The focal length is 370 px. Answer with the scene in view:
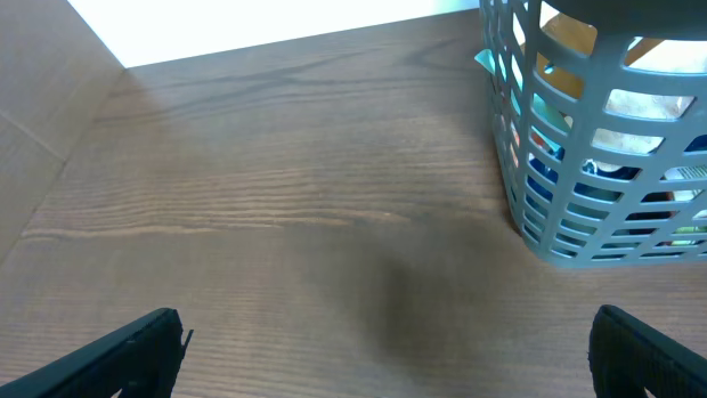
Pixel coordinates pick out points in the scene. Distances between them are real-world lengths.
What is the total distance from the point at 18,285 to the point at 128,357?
529mm

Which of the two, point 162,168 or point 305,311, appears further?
point 162,168

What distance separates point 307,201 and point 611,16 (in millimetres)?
334

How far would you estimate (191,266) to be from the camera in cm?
40.2

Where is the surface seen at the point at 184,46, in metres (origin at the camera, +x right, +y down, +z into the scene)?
(-0.294, -0.266, 0.645)

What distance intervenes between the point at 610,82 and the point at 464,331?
0.228 meters

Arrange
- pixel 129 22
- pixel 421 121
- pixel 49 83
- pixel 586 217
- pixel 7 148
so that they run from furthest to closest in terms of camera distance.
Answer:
pixel 129 22, pixel 49 83, pixel 7 148, pixel 421 121, pixel 586 217

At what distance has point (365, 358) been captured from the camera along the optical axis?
0.308m

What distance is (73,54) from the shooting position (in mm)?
593

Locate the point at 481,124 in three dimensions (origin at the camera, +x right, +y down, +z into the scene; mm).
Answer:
(145, -84, 417)

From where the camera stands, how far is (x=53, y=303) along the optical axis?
418 mm

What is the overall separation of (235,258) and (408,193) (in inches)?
7.71

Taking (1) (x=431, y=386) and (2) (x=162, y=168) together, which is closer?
(1) (x=431, y=386)

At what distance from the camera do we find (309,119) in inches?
19.26

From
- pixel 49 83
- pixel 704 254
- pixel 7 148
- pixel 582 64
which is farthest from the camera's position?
pixel 49 83

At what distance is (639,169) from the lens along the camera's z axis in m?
0.173

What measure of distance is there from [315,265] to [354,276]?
0.042 m

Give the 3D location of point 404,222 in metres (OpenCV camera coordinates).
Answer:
(0.051, 0.024, 0.370)

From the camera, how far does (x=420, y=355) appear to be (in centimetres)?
30.0

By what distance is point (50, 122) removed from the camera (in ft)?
1.798

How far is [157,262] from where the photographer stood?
416mm

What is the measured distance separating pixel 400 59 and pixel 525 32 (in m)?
0.377

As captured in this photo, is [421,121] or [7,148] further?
[7,148]
